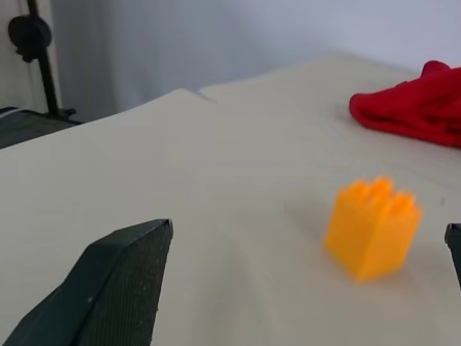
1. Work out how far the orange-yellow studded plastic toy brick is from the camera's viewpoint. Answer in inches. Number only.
8.1
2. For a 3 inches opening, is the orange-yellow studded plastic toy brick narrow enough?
Yes
